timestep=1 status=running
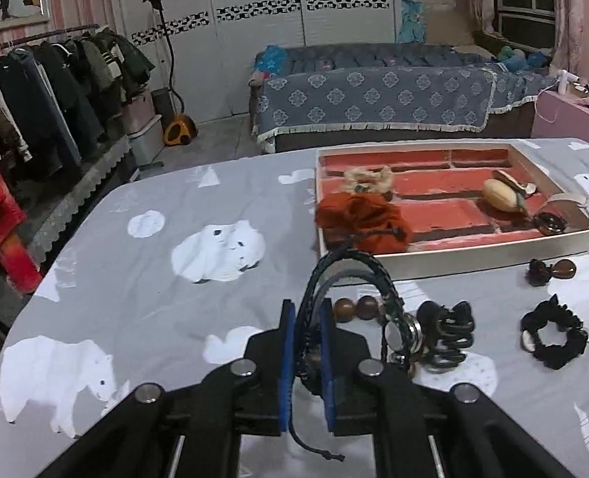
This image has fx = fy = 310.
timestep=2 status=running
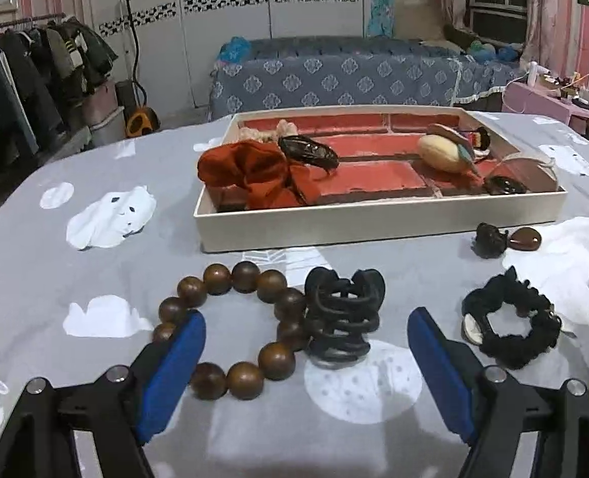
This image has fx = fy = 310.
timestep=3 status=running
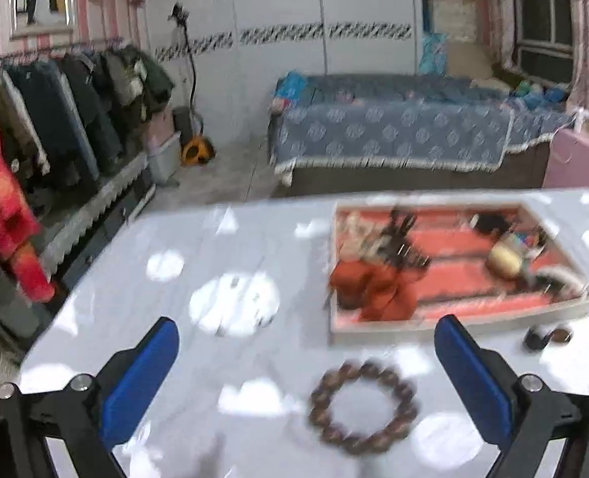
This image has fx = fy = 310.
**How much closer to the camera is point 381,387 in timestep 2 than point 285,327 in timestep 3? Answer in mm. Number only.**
186

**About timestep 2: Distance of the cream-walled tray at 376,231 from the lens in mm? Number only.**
223

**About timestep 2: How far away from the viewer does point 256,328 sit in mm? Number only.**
178

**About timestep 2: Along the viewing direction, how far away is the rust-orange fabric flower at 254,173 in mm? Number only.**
233

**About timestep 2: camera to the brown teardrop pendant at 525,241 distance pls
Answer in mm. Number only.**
205

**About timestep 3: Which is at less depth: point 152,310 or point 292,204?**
point 152,310

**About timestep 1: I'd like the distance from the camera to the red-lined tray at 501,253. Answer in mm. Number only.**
252

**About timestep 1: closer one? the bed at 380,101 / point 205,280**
point 205,280

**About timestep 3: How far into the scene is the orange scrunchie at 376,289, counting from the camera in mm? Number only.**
301

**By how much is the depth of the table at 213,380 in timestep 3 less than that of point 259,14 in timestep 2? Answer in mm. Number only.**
2296

